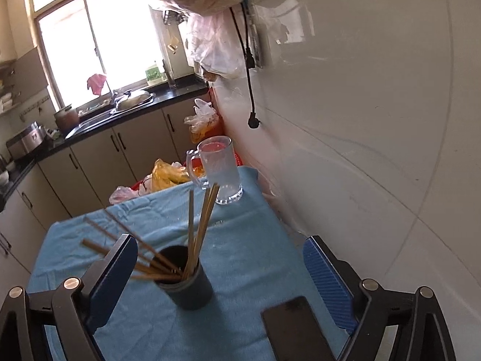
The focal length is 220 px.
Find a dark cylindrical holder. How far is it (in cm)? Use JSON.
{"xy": [192, 293], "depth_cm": 30.6}
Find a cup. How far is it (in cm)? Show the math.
Position in the image: (219, 147)
Edge pixels: (205, 139), (220, 204)
Size in pixels = √((220 - 205)² + (204 - 139)²) = 67 px
Physical size ≈ 16.6 cm
Depth = focal length · physical size / size in pixels = 220 · 16.6 / 67 = 54.5 cm
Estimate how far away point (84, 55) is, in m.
1.56
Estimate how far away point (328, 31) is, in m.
0.26
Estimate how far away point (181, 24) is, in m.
1.38
